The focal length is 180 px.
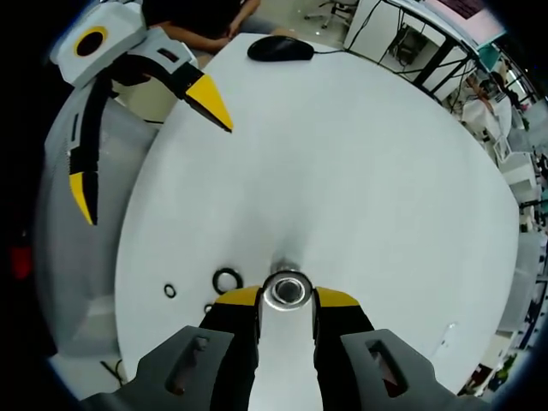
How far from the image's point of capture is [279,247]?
0.188 metres

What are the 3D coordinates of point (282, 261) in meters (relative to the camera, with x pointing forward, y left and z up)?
(0.186, -0.003, -0.055)

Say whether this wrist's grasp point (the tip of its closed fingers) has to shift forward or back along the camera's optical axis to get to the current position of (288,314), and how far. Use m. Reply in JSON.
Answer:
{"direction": "forward", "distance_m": 0.052}

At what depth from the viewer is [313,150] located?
0.669 feet

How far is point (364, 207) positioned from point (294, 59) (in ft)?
0.846

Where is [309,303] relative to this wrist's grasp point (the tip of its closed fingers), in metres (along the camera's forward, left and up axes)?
(0.054, -0.028, -0.042)

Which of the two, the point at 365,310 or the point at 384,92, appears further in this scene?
the point at 384,92

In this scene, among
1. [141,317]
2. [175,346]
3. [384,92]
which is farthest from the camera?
[384,92]

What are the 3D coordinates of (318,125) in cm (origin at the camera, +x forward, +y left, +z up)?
(20.9, -4.9, 10.6)

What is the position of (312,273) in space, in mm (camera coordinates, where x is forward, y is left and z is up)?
(185, -34, -69)

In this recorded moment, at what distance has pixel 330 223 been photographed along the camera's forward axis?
19.2 cm

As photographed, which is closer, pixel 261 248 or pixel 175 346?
pixel 175 346

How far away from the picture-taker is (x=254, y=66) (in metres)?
0.225

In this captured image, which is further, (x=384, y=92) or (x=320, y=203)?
(x=384, y=92)

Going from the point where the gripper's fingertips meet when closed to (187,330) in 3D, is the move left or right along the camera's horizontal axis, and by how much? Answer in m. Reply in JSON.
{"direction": "left", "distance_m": 0.042}

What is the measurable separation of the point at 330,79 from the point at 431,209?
0.824 ft

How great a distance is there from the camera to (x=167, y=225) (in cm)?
18.8

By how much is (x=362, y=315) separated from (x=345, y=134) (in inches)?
8.18

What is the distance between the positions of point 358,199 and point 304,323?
0.156 metres

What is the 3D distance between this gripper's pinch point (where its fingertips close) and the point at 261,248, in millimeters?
69

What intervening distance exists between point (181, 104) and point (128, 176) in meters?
0.133

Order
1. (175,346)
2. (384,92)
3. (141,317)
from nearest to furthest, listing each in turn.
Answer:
(175,346)
(141,317)
(384,92)

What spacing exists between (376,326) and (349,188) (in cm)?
18.3

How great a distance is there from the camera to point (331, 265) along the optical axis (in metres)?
0.186

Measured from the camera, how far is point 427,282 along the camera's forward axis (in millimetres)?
183

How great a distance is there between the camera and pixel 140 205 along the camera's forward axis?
19.1 cm

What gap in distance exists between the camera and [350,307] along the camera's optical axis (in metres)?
0.076
